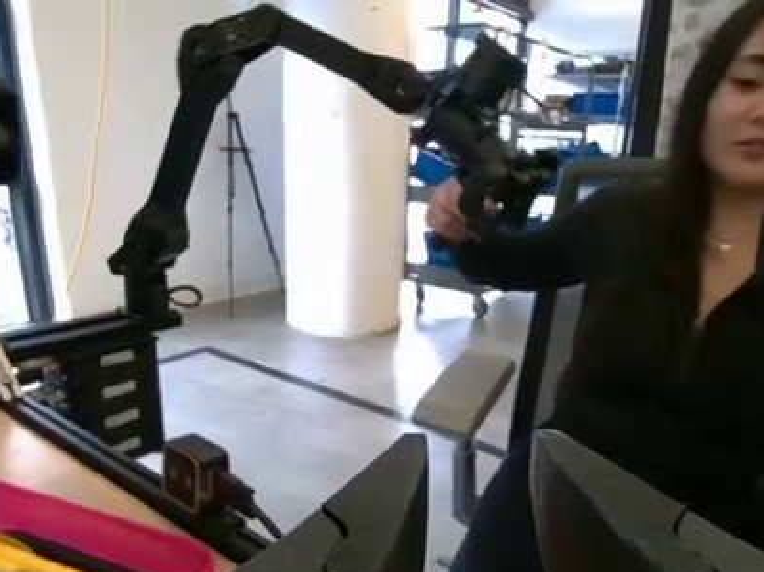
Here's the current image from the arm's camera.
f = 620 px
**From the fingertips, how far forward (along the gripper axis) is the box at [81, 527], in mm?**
249

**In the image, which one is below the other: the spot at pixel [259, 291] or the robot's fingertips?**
the robot's fingertips

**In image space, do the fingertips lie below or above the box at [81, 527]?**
above

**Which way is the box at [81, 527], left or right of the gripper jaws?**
left

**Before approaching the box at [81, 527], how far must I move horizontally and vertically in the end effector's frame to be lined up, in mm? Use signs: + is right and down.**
(-231, 196)

